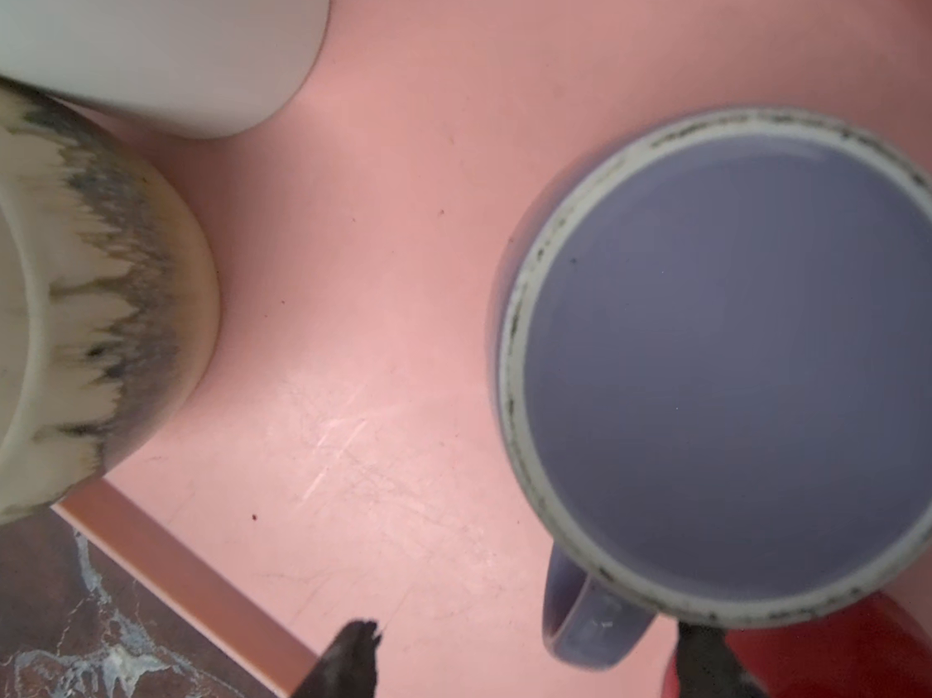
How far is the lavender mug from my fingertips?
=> The distance separating the lavender mug from the fingertips is 5.9 cm.
